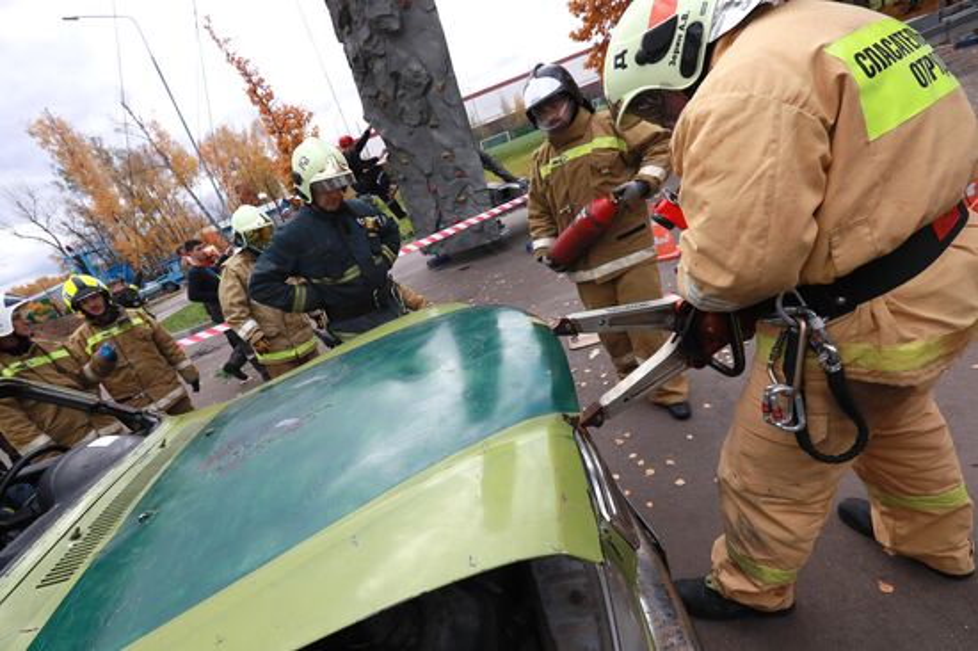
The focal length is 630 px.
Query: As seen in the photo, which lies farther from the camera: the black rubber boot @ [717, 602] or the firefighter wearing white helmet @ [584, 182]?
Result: the firefighter wearing white helmet
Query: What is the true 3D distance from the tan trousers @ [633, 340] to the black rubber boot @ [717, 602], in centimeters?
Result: 133.3cm
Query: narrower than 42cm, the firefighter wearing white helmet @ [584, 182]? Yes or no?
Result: no
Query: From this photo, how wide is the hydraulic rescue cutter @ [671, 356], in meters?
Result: 0.221m
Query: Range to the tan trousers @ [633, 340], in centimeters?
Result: 300.3cm
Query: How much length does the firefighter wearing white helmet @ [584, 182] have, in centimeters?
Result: 167.0cm
